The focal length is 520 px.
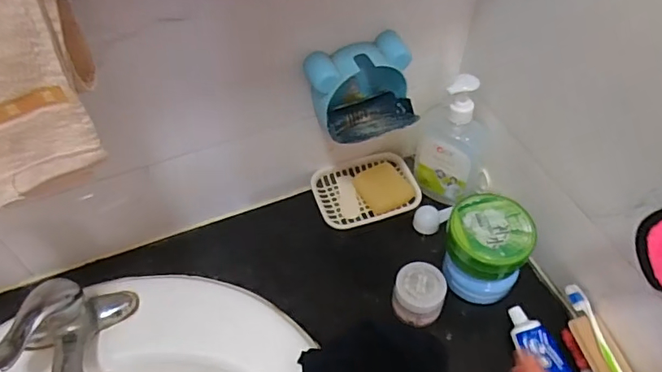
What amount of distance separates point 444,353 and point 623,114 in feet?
1.004

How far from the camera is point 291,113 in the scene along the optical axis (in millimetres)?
700

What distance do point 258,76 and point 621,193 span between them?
0.435m

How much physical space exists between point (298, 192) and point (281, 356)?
249 millimetres

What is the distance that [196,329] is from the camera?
616 millimetres

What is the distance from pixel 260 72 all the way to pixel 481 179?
0.329 metres

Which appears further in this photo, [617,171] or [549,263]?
[549,263]

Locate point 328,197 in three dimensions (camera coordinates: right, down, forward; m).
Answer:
(-0.003, 0.016, 0.705)

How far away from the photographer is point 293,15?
65.1cm

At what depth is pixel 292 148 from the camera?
71.9cm

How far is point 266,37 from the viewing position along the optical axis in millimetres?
651

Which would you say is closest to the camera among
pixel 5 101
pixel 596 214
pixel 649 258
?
pixel 5 101

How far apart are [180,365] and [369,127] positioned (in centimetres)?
36.6

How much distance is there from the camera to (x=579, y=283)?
59.9 centimetres

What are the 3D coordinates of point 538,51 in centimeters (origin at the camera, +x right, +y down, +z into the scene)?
(21.8, -14.1, 54.1)

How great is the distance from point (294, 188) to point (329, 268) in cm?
14.1

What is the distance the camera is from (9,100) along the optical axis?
334 mm

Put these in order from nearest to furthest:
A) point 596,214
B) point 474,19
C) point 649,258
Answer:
point 649,258
point 596,214
point 474,19

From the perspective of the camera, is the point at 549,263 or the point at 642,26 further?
the point at 549,263

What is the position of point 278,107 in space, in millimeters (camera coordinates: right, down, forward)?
(-70, -105, 690)

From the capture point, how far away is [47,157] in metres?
0.376

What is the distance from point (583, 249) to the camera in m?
0.576

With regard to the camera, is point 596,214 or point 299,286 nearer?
point 596,214
